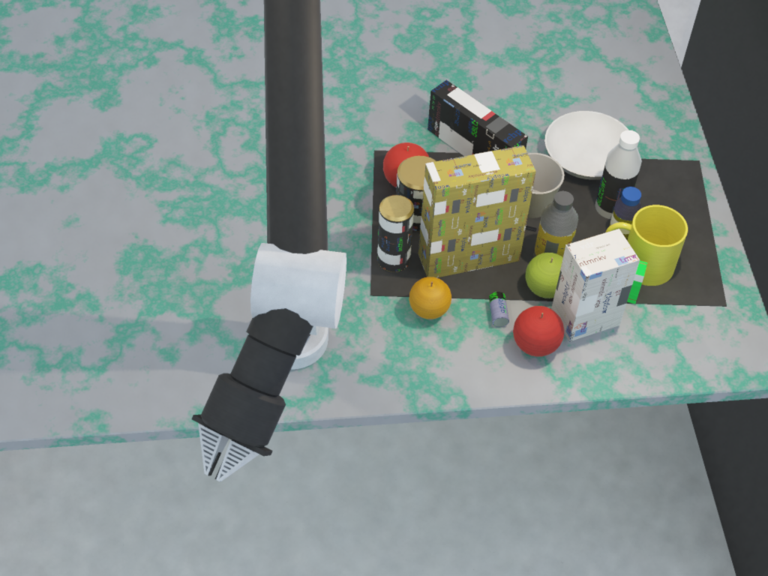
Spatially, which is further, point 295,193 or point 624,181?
point 624,181

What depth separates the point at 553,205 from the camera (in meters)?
1.955

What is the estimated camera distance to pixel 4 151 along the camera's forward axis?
2.169 metres

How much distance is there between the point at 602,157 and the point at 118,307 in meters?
0.864

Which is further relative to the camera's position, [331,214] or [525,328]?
[331,214]

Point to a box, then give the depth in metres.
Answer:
(469, 123), 2.127 metres

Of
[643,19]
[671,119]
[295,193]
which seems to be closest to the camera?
[295,193]

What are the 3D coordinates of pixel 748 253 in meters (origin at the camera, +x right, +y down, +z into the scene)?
(0.704, -0.066, 2.438)

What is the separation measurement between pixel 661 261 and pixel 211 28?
96.7 centimetres

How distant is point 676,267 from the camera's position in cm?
205.7

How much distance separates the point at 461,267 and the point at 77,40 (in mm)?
874

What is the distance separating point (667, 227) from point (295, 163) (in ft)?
2.784

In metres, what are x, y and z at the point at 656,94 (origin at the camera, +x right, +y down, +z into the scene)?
(0.497, -0.352, 2.304)

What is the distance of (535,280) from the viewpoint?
1970mm

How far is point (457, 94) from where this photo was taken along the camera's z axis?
2.149 metres

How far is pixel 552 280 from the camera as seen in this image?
1962 millimetres

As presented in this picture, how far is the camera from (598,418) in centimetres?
283.8

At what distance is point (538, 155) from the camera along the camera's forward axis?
82.61 inches

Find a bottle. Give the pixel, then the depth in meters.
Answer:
(556, 225), 1.963 meters
